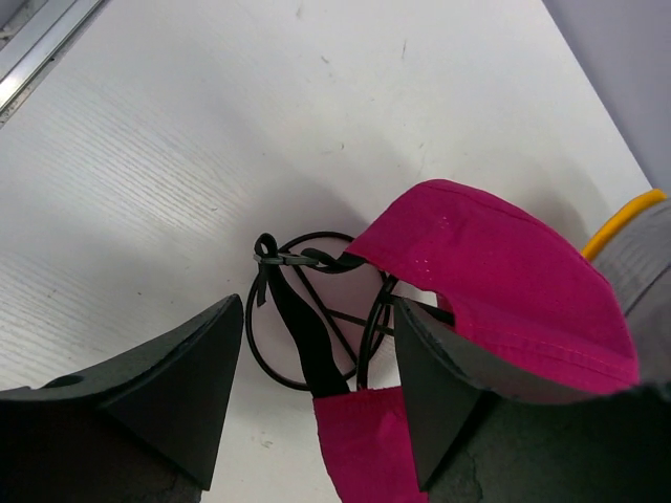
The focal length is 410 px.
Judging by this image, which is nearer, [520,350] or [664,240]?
[520,350]

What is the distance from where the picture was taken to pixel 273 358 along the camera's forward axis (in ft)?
1.158

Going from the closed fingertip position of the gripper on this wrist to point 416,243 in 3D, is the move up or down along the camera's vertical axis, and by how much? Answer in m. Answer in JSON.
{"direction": "up", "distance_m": 0.023}

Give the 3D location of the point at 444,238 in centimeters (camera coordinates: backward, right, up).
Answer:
(-19.3, 5.2, 0.8)

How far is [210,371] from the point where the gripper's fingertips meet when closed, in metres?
0.050

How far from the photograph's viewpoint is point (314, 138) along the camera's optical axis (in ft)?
1.156

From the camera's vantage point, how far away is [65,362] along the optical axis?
280mm

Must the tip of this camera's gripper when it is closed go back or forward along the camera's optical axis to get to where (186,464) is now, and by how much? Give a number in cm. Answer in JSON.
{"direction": "back", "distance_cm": 5.5}

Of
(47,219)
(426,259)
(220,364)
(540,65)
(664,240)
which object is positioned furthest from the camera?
(540,65)

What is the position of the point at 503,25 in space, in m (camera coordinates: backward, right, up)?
(-0.443, 0.185, 0.251)

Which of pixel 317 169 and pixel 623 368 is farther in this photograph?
pixel 317 169

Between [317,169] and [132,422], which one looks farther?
[317,169]

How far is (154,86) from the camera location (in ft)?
0.954

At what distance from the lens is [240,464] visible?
34.8 centimetres

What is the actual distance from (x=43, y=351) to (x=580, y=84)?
2.060ft

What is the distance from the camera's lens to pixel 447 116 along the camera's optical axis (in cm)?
41.9

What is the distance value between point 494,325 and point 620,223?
0.955 feet

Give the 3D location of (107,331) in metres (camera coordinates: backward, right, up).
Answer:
(-0.291, -0.161, -0.054)

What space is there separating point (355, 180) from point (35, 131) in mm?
241

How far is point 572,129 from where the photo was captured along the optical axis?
516 millimetres

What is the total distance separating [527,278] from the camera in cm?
17.8

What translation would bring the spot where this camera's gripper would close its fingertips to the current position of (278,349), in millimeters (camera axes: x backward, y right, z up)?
(-205, -42, -63)

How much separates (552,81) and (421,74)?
0.656 feet

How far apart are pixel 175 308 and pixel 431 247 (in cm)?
20.9

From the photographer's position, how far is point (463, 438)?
0.236 ft

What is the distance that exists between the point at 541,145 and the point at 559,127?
0.132 ft

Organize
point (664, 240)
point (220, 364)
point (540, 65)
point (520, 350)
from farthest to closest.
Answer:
1. point (540, 65)
2. point (664, 240)
3. point (520, 350)
4. point (220, 364)
